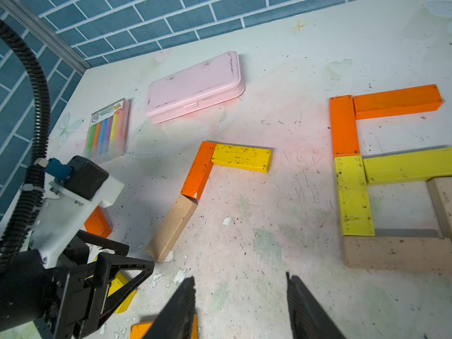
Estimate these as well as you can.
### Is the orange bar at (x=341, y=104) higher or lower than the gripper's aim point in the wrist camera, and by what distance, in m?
up: 0.053 metres

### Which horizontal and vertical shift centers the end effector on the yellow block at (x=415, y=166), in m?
right: 0.195 metres, up: 0.003 metres

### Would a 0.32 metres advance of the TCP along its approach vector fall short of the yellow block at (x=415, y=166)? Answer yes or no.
no

